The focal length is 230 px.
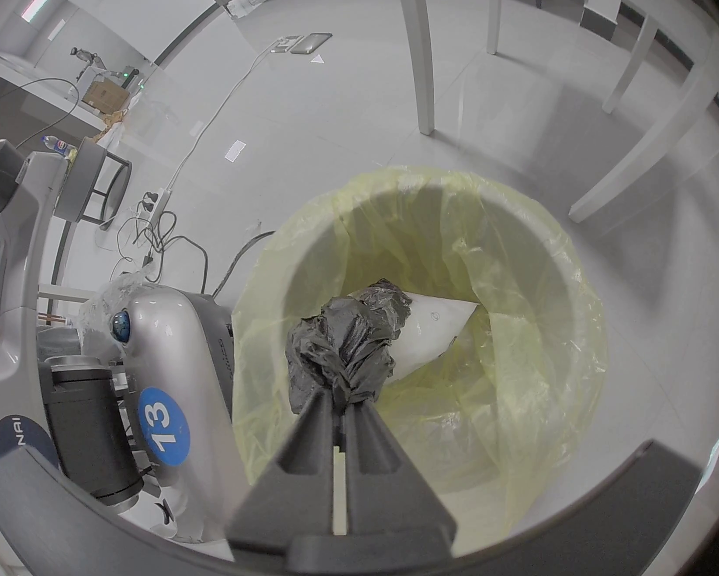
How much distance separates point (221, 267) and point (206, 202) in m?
0.24

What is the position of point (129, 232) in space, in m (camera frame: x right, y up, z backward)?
(-1.042, 0.236, -0.700)

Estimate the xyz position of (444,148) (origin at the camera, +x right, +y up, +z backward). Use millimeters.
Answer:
(175, 269, -389)

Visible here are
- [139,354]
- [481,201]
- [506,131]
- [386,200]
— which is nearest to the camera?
[481,201]

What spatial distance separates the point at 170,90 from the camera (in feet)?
2.94

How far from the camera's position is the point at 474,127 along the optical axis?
0.38 m

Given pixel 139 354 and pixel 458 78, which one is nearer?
pixel 139 354

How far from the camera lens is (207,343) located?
22.8 cm

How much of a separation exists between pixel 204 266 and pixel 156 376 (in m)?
0.42

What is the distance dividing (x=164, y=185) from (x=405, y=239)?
1011 millimetres

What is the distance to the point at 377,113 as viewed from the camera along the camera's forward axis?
1.434 ft

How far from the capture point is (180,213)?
595 millimetres

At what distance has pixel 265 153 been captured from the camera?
51.3 centimetres

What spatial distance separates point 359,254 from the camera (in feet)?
0.63

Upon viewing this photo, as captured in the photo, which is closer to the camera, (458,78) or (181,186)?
(458,78)

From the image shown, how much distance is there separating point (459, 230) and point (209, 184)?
2.393 ft

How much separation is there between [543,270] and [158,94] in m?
2.45

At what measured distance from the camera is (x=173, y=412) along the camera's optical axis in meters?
0.19

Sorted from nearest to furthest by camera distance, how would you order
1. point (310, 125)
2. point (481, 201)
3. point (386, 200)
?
point (481, 201), point (386, 200), point (310, 125)

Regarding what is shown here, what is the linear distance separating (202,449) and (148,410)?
8.7cm

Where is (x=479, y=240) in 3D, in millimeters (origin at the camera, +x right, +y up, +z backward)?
(87, 33, -152)

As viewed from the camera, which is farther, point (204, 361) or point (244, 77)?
point (244, 77)

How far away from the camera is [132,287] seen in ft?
0.80
